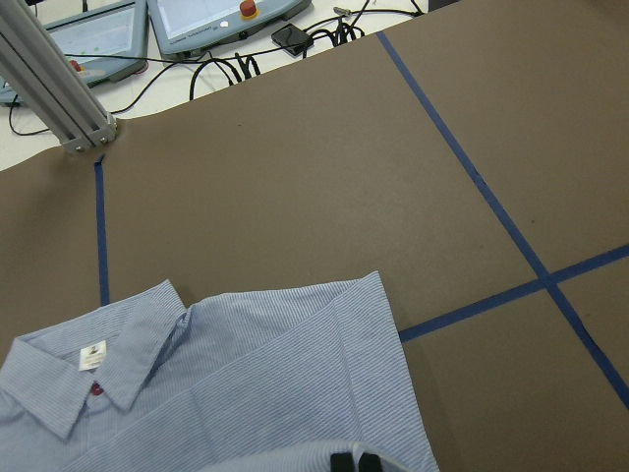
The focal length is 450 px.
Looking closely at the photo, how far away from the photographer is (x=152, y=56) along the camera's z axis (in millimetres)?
863

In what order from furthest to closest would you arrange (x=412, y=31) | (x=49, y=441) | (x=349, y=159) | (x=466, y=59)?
(x=412, y=31), (x=466, y=59), (x=349, y=159), (x=49, y=441)

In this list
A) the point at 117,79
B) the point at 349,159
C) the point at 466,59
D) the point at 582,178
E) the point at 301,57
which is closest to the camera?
the point at 582,178

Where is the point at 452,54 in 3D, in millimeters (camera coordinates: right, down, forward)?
(168, -221, 558)

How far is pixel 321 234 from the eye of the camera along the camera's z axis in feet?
1.50

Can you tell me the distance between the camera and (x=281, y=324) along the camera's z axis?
0.41 metres

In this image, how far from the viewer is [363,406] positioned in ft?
1.17

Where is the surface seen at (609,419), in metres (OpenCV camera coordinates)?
(0.212, 0.133, 0.326)

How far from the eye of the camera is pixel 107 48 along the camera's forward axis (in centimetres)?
85.2

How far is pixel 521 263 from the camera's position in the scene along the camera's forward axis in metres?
0.40

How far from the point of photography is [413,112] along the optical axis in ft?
1.71

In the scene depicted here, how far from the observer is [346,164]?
1.631 feet

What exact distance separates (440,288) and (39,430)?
1.231 ft

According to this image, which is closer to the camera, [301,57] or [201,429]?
[201,429]

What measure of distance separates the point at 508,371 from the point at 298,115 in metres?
0.36

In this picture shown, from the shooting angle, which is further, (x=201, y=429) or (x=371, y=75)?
(x=371, y=75)

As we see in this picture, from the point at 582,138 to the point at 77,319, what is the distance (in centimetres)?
54.1

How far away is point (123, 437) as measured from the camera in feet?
1.23

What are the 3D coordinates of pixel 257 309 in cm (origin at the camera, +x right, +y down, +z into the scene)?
(-5.4, 6.9, 42.0)

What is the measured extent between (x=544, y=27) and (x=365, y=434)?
1.694 feet

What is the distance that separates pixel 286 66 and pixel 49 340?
0.43 metres

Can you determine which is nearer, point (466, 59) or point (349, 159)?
point (349, 159)

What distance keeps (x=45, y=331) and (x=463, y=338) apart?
1.310 ft
